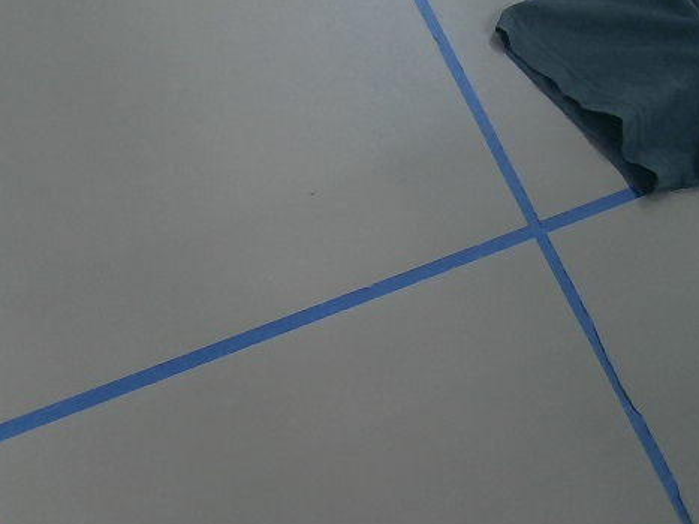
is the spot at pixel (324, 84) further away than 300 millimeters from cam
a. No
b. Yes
b
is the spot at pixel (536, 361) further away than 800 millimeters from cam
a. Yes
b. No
b
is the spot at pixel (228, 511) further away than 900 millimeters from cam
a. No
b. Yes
a
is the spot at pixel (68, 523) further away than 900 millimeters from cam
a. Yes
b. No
b
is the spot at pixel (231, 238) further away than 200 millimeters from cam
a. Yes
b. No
a
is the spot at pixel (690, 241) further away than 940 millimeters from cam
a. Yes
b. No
b
